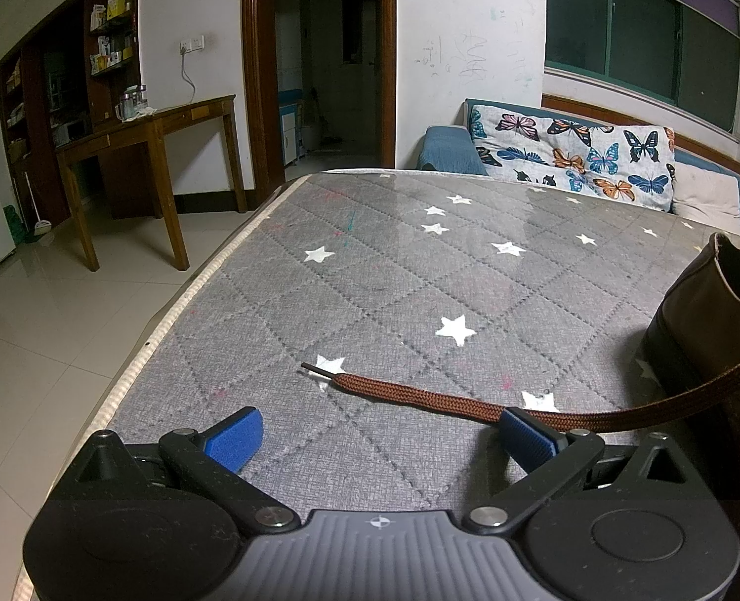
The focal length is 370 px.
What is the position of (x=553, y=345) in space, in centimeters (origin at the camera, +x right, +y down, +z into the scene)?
(10.6, 2.5, 19.3)

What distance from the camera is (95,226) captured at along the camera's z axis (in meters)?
2.454

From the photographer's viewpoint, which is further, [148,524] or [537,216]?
[537,216]

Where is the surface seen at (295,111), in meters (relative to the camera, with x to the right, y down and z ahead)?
(-0.654, -1.651, 2.863)

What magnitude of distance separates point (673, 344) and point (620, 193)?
175.9 cm

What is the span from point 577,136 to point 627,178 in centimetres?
33.4

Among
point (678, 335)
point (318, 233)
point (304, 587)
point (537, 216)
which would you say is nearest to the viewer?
point (304, 587)

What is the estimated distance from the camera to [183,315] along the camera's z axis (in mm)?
227

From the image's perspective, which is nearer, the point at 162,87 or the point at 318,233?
the point at 318,233

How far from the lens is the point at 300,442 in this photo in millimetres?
148

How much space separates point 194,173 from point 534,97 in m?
2.122

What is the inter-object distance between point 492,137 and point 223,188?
1.674 meters

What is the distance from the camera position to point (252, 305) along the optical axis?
233mm

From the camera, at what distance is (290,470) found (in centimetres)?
13.6

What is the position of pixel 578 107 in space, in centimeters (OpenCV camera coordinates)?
(115.7, -111.6, 162.2)

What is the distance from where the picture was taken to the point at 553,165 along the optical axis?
146.9 centimetres

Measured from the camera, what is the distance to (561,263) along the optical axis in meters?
0.275

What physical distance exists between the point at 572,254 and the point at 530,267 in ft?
0.195

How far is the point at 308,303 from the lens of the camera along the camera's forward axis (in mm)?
232

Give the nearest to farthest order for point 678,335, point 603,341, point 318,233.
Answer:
point 678,335 → point 603,341 → point 318,233

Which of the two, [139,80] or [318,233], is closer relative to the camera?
[318,233]

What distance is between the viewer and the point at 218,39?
5.406 ft

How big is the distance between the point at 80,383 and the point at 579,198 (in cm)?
162.4
